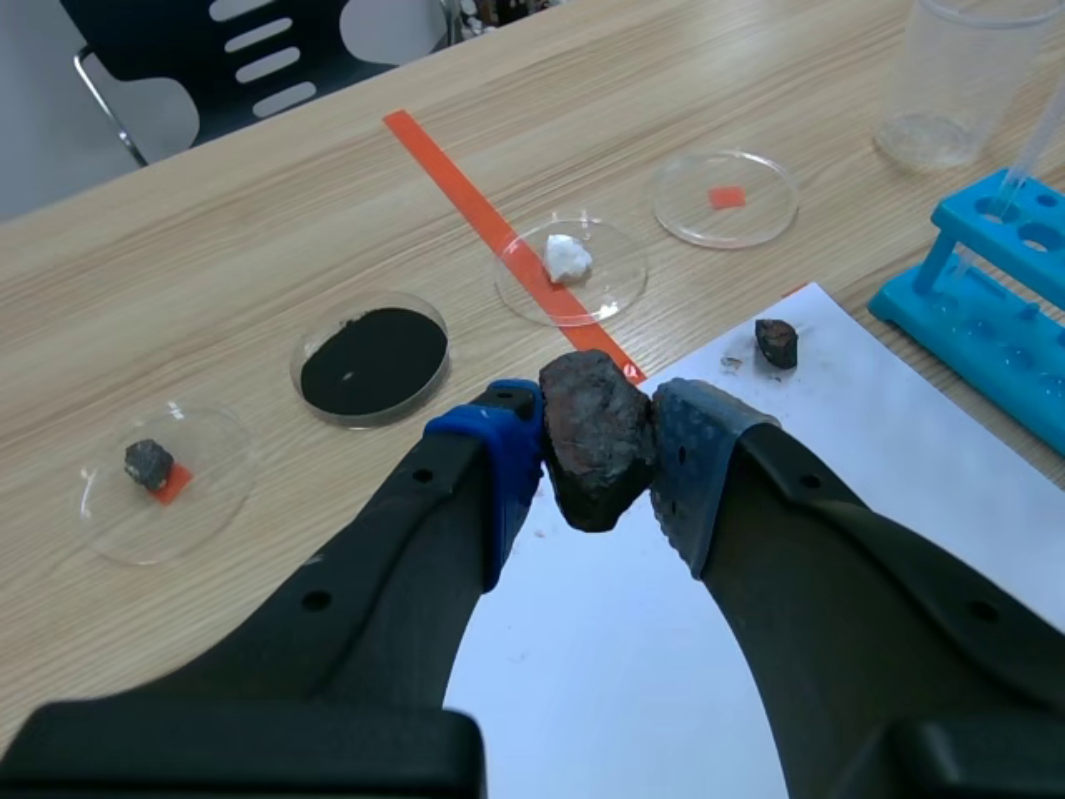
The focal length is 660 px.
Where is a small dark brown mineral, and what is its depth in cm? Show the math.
Pixel: (777, 340)
Edge pixels: (777, 320), (777, 365)
Size in the image = 365 − 320 = 45 px
Actual size ≈ 2.2 cm
Depth = focal length × actual size / size in the image = 660 × 2.2 / 45 = 32.3 cm
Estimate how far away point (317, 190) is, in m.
0.455
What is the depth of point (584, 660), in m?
0.262
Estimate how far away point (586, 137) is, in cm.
46.2
